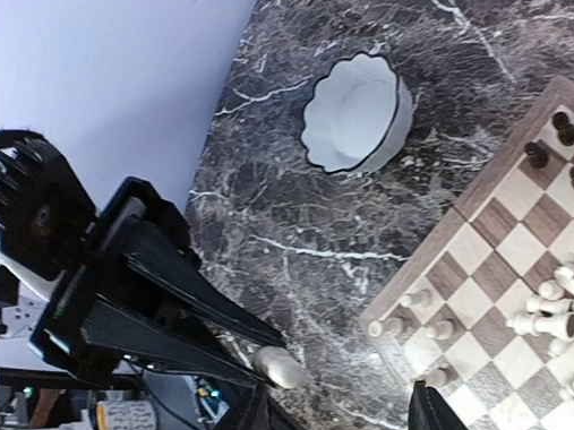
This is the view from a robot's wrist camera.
<question>Which is closer to the end-of-arm tool, the white bowl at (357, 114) or the board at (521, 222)?</question>
<answer>board</answer>
